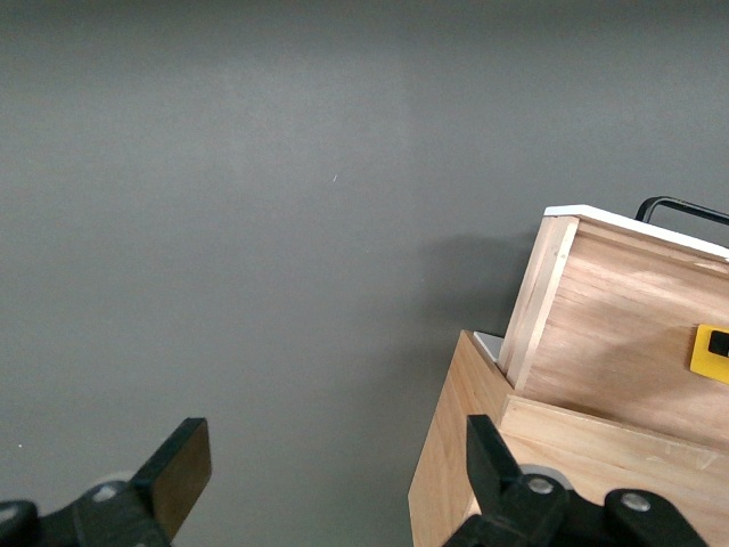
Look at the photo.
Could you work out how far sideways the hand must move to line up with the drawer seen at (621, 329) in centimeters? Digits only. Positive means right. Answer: 27.4
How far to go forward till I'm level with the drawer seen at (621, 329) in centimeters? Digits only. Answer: 29.4
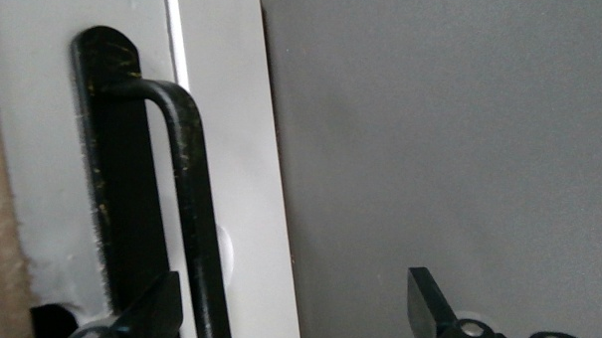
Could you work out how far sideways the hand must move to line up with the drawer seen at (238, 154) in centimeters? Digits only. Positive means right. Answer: -3.9
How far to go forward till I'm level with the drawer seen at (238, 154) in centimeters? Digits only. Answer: 6.9
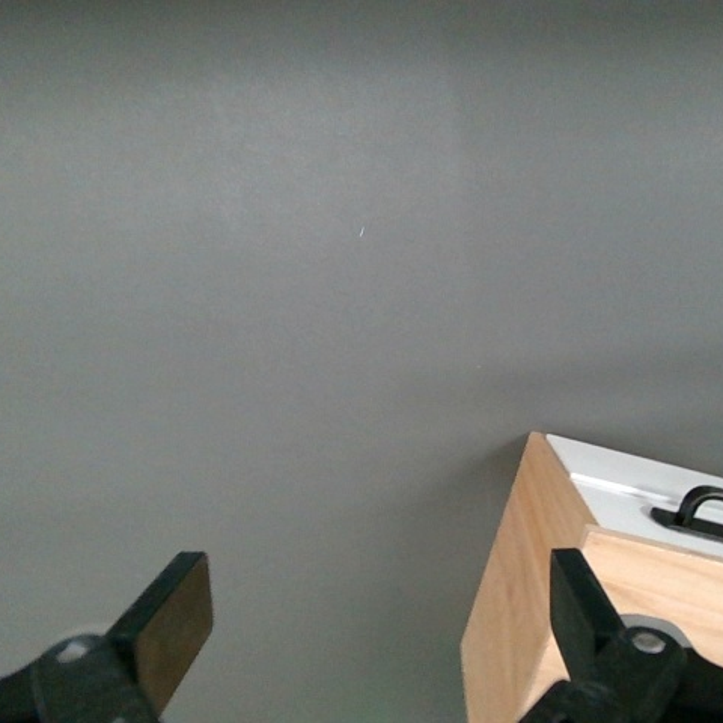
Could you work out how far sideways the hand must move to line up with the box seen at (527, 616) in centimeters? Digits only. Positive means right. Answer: 9.4
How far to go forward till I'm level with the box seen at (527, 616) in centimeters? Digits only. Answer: 27.0
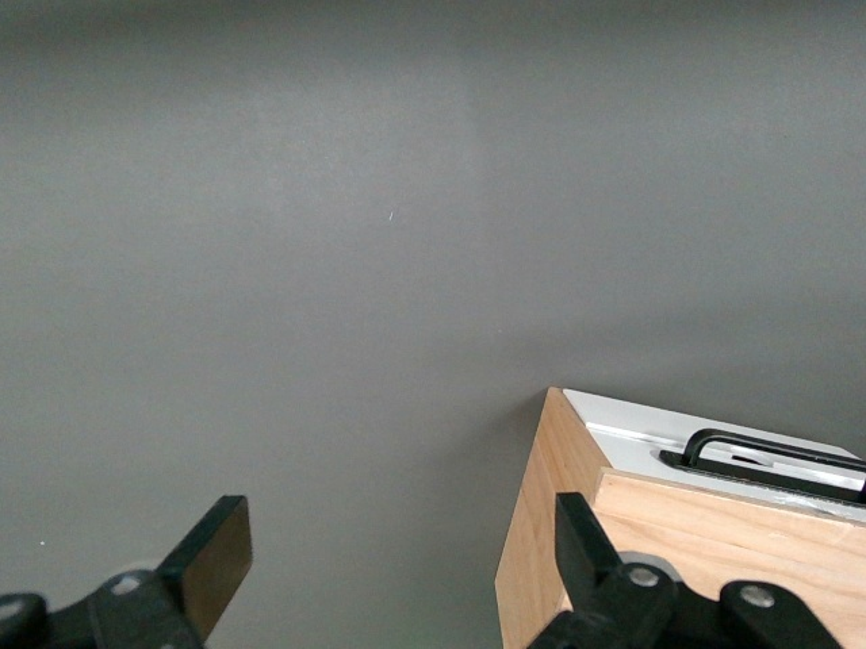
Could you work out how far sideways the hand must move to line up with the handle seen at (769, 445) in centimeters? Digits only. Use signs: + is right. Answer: 28.2
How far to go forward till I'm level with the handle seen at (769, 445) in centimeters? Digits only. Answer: 25.9
